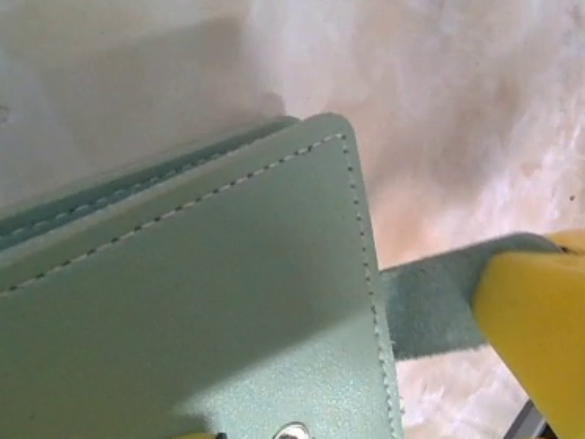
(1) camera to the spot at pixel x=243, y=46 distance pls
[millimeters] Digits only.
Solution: 110
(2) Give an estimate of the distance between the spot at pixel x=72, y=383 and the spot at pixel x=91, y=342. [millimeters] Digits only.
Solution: 5
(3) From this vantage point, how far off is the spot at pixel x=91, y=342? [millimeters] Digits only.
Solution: 78
